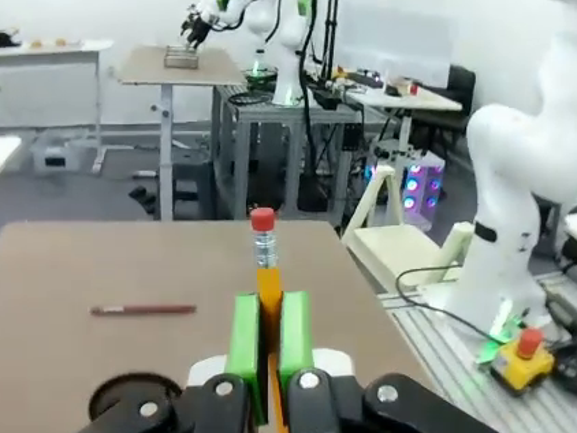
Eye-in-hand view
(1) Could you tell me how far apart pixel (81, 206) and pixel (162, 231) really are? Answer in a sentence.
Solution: That's roughly 2.35m.
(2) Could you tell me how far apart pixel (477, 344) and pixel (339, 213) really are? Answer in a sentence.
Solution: That's roughly 1.94m.
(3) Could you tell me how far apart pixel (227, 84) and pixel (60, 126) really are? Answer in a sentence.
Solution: That's roughly 2.38m.
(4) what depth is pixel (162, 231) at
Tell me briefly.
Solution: Depth: 0.84m.
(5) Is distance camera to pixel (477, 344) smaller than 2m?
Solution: yes
